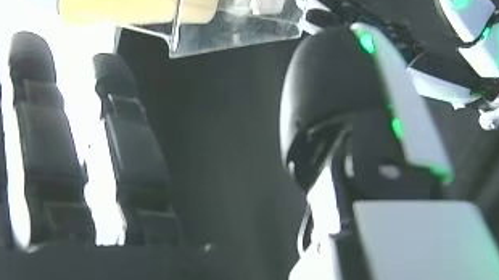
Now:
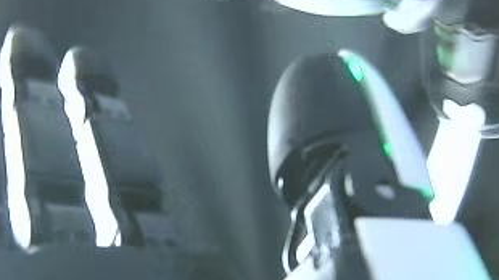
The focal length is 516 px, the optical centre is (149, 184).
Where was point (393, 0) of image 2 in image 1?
[489, 104]
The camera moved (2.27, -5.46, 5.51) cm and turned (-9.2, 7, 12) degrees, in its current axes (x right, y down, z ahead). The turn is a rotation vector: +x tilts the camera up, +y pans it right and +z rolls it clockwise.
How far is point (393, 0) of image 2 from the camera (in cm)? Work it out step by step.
Same point in image 1: (489, 104)
Lens distortion: too large to triangulate
Depth ≈ 43.5 cm
